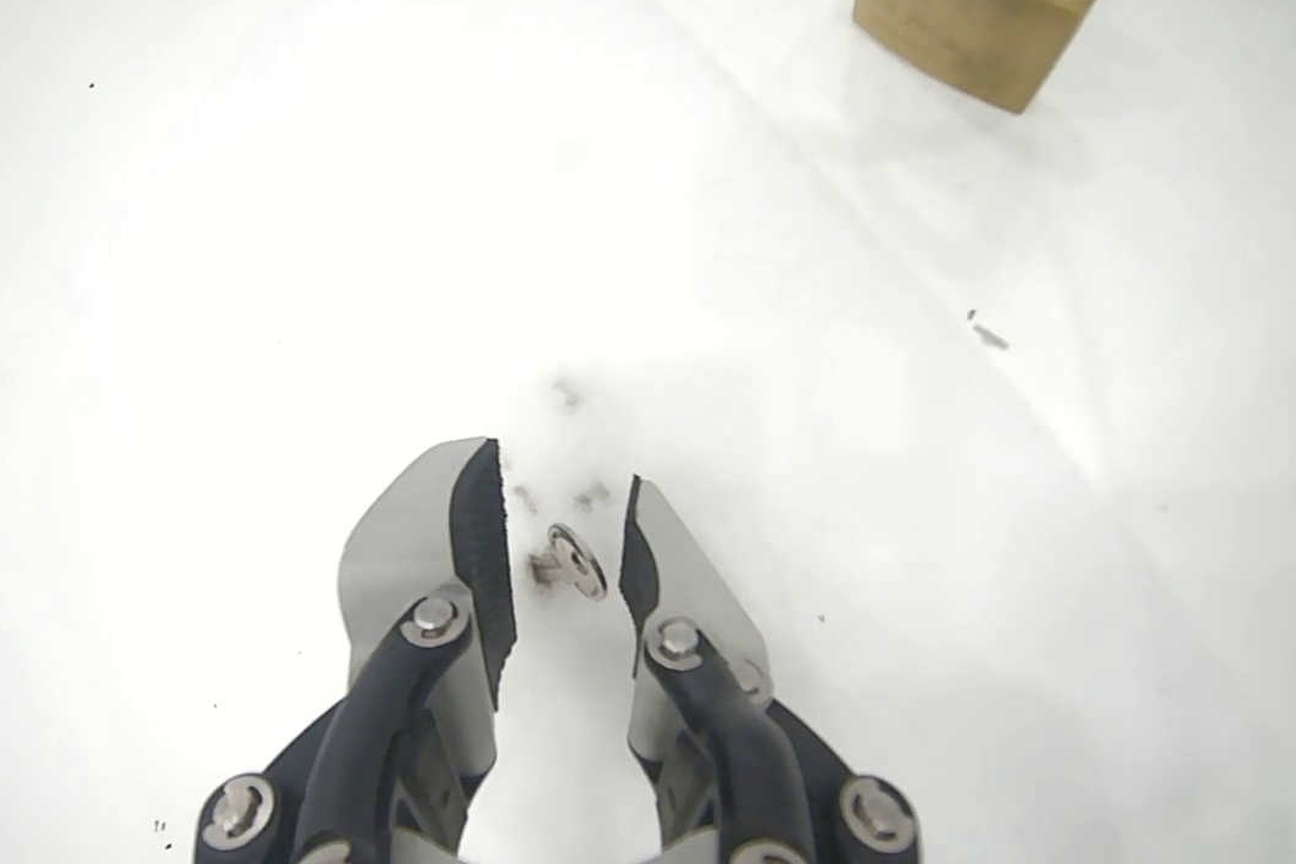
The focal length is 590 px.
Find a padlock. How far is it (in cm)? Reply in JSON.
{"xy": [967, 1], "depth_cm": 10.5}
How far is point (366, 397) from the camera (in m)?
0.17
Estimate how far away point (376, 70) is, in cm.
16.7
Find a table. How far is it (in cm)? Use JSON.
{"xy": [142, 213], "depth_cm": 19.7}
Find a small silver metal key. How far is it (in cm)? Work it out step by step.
Position in the image: (573, 561)
Edges: (543, 546), (597, 600)
Span in pixels = √((597 − 543)² + (600 − 546)²) = 76 px
Actual span ≈ 1.9 cm
Depth = focal length × actual span ÷ span in pixels = 590 × 1.9 ÷ 76 = 14.8 cm
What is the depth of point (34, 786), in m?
0.21
